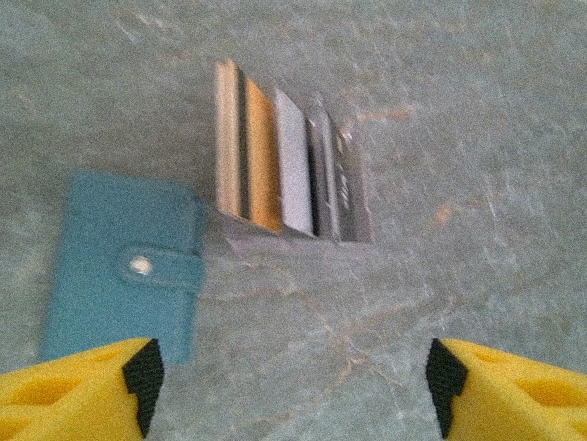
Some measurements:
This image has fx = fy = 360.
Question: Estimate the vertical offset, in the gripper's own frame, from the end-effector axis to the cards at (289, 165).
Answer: 0.010 metres up

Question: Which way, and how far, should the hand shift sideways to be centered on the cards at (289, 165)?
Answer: 0.003 metres to the left

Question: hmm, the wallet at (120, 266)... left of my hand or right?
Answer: Left

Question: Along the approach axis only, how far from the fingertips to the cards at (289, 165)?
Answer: 0.134 metres

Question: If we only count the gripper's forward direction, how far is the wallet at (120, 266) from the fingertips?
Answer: 0.094 metres

